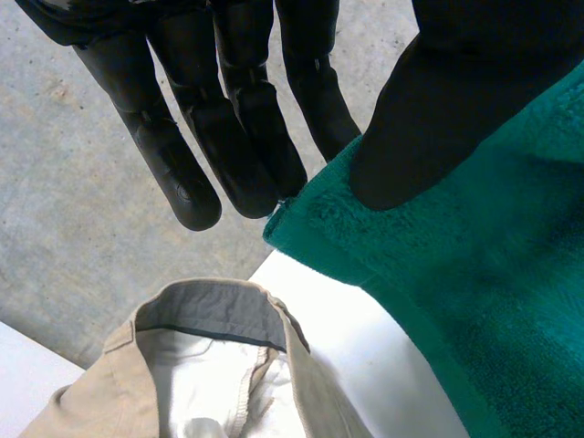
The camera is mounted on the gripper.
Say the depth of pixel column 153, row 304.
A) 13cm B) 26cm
B) 26cm

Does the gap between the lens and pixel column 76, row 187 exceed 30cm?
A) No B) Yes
B) Yes

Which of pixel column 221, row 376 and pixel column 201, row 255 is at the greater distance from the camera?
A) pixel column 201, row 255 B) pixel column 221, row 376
A) pixel column 201, row 255

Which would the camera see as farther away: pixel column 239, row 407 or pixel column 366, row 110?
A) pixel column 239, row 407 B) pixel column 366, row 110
B) pixel column 366, row 110

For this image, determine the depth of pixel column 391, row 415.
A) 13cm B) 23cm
B) 23cm

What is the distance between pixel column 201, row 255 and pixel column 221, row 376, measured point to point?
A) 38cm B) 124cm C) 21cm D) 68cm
A) 38cm

